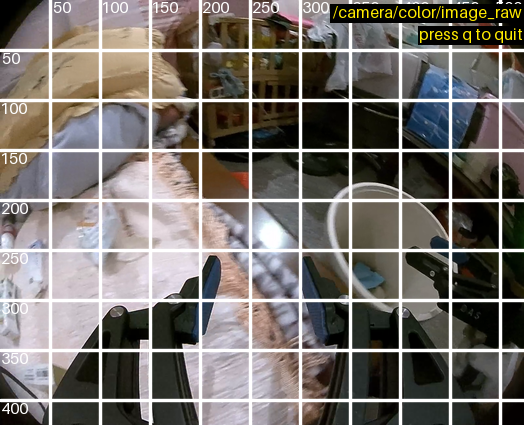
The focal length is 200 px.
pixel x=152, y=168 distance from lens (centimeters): 30.2
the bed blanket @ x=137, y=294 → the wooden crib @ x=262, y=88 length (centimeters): 104.3
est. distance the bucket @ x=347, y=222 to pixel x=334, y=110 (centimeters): 112.3
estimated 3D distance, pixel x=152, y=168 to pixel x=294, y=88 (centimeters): 102.7
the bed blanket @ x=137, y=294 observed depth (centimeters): 18.0
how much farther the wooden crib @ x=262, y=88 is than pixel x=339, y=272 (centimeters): 68.3
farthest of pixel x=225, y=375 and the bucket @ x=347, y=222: bucket @ x=347, y=222
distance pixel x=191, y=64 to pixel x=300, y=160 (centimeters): 82.7
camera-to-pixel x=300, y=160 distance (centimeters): 115.5
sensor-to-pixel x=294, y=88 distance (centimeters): 99.8
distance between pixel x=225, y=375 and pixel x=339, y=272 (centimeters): 17.1
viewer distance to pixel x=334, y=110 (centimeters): 117.1
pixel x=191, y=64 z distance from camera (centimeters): 78.2
